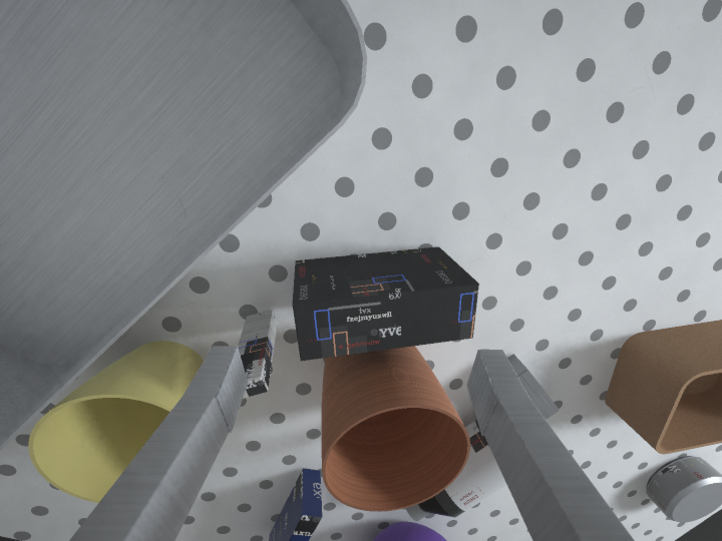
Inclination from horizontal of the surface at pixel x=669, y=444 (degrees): 90
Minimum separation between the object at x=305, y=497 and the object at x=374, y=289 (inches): 7.2
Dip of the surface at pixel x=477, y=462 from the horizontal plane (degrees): 54
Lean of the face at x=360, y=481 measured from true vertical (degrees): 2
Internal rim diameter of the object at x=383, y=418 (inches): 3.5
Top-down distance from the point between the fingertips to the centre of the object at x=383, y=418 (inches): 4.0
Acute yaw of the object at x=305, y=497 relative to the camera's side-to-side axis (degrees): 66
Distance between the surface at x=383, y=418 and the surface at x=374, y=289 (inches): 5.7
